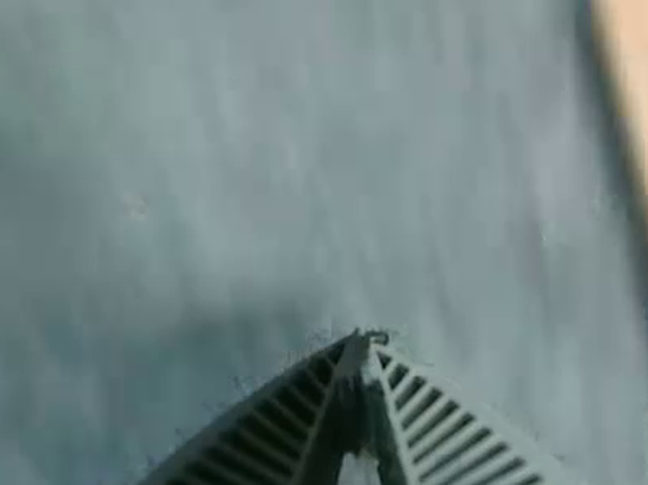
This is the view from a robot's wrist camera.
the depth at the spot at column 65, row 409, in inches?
The depth is 6.9 inches.
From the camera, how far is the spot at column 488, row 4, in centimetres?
The depth is 18.2 centimetres.
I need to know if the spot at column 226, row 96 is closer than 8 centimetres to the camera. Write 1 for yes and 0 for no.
0
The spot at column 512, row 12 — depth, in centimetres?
It's about 18.0 centimetres away.
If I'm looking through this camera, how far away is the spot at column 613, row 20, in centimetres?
17.4 centimetres from the camera.
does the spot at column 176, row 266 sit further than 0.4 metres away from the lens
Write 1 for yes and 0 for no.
0
